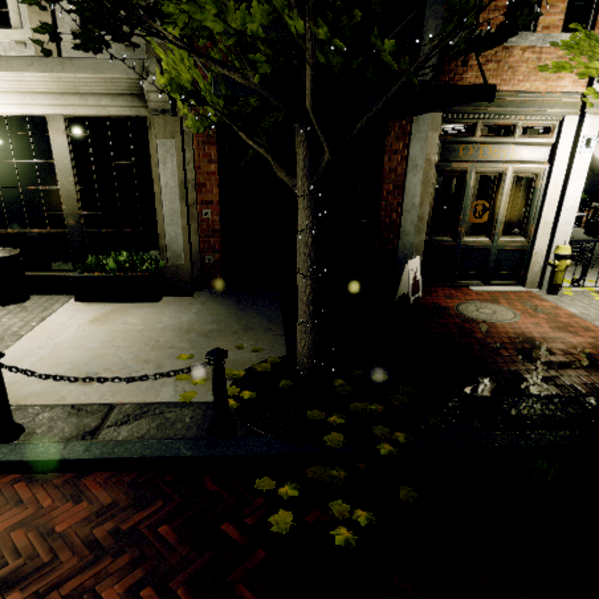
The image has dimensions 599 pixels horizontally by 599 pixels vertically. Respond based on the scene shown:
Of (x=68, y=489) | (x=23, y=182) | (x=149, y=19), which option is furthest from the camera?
(x=23, y=182)

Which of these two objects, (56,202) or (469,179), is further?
(469,179)

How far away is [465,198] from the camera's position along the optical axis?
26.9 feet

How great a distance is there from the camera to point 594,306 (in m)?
7.78

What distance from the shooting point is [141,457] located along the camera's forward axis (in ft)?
11.8

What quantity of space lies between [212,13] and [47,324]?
5493 mm

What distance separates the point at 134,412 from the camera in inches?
167

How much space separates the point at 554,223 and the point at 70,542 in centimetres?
903

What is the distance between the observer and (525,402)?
466 centimetres

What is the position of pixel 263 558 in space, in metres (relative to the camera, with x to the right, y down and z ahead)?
(-0.26, 1.82, 2.87)

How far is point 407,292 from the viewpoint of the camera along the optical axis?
8423 millimetres

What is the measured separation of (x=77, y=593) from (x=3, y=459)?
155 centimetres

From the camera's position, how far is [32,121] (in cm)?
681

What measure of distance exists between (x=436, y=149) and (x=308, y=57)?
5.65 meters

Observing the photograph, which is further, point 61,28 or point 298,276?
point 61,28

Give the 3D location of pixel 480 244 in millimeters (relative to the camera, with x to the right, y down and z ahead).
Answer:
(3543, -1052, 8520)

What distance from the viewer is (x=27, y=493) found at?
3.35 m

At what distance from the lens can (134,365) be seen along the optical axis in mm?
5210

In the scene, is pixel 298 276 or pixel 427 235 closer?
pixel 298 276

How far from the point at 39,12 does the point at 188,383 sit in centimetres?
583

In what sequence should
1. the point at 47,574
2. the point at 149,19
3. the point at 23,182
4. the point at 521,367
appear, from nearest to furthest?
the point at 47,574 < the point at 149,19 < the point at 521,367 < the point at 23,182

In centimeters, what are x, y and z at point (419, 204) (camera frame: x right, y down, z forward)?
(221, -173, 804)

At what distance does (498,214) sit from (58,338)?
7941 mm
